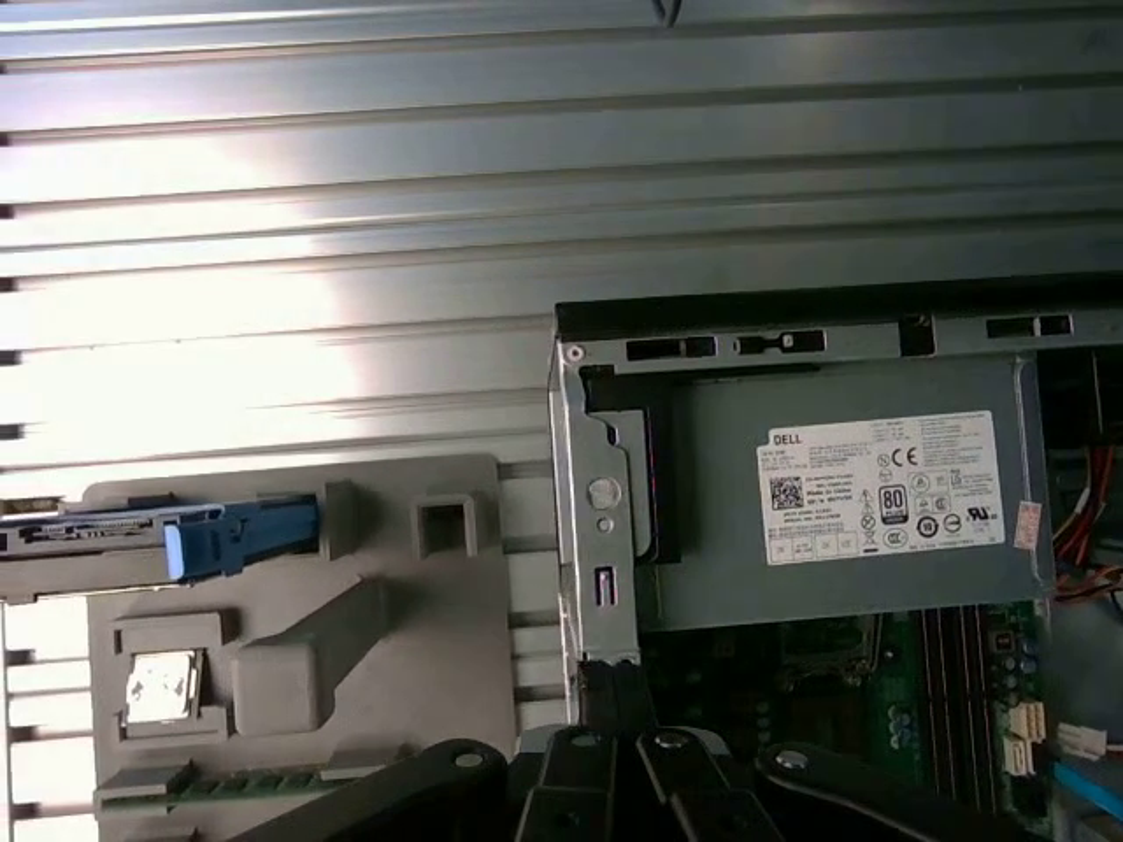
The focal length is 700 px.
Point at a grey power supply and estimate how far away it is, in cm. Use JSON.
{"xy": [843, 544], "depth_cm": 21.7}
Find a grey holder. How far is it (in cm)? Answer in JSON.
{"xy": [437, 649], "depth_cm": 36.2}
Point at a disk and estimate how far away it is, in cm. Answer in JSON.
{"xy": [90, 520], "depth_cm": 22.0}
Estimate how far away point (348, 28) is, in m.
0.38
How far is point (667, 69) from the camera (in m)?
0.38
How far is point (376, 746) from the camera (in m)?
0.36
